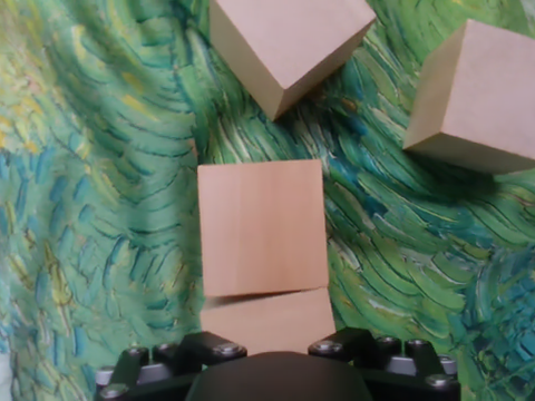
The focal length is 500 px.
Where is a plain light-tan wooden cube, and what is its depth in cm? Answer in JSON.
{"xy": [489, 100], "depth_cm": 24.3}
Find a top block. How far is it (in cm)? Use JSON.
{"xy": [284, 40], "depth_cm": 23.3}
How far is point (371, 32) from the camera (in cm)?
29.6
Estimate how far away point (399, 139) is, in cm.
29.8
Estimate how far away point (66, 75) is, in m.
0.275
